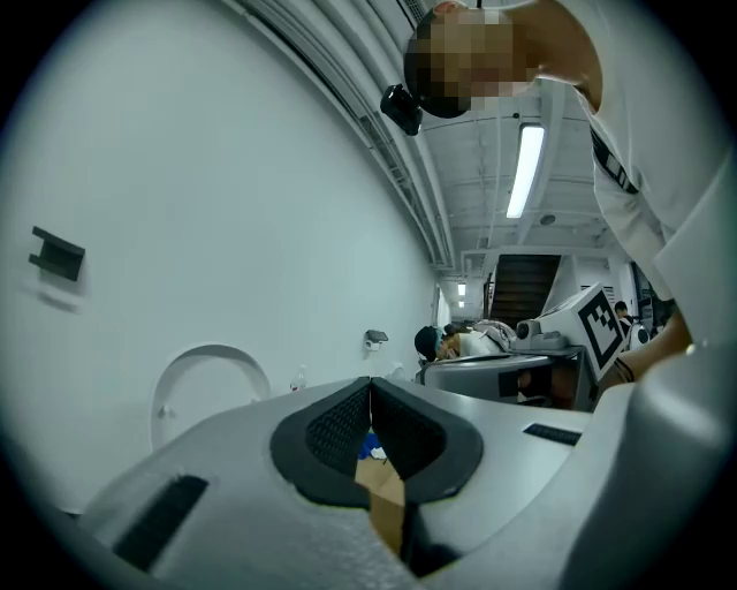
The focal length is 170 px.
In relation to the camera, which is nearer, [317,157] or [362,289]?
[317,157]

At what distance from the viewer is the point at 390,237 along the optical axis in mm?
1761

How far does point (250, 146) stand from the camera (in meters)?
0.541

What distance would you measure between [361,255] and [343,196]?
1.452 feet

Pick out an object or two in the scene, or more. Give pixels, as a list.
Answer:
- white rounded toilet lid (207,392)

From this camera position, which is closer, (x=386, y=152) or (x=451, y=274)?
(x=386, y=152)

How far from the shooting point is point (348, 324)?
1197 millimetres

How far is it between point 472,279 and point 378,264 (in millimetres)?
3429

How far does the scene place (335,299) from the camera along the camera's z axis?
107.8 centimetres

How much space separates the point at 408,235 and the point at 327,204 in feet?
4.866

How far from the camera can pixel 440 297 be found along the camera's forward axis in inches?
162.92

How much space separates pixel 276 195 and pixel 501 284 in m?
4.178

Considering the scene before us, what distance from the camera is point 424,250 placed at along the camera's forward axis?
9.550 ft

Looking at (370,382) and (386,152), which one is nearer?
(370,382)

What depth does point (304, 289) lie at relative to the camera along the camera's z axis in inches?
34.31

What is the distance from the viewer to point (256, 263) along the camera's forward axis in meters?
0.647

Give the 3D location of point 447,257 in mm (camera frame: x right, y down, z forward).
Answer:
(1510, -670, 3124)

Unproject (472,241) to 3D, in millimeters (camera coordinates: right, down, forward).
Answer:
(1898, -931, 2827)
